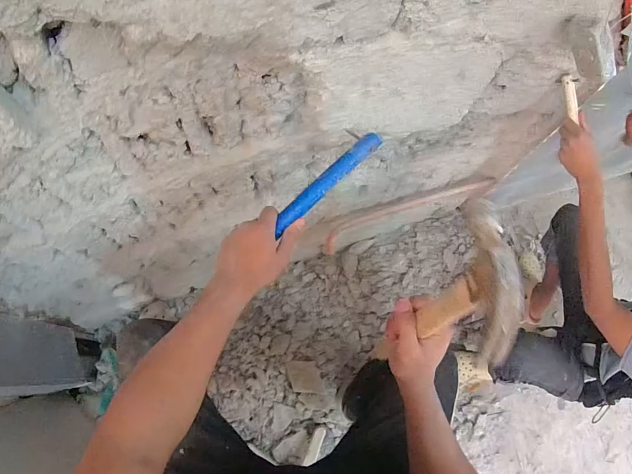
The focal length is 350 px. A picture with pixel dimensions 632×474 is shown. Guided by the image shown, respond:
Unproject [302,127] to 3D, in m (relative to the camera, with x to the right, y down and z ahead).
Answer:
(-0.022, -0.171, 0.530)

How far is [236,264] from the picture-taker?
43.8 cm

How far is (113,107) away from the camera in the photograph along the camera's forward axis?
0.342 metres

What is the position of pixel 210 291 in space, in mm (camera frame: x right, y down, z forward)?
(-128, 63, 410)

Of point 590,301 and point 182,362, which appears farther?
point 590,301

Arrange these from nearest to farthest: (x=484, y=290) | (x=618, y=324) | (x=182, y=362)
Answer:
(x=484, y=290), (x=182, y=362), (x=618, y=324)

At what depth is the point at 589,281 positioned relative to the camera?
1.737ft

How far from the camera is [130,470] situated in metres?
0.230

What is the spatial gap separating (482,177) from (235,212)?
2.454ft

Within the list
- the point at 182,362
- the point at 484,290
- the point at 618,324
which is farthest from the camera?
the point at 618,324

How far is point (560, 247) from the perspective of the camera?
940 mm

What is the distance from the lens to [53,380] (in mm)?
732

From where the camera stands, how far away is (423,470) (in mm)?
349

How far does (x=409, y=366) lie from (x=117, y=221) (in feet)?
1.752

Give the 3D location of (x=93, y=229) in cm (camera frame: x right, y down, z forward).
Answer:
(-40.3, -2.7, 54.9)

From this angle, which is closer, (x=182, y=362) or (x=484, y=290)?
(x=484, y=290)

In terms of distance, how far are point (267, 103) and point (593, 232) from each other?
2.018 ft

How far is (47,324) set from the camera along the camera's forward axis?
29.49 inches

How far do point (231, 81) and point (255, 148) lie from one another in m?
0.166

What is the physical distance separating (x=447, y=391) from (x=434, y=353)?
0.724ft

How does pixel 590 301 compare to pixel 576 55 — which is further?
pixel 590 301

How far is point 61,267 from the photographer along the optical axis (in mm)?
628

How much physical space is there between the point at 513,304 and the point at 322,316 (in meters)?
0.864
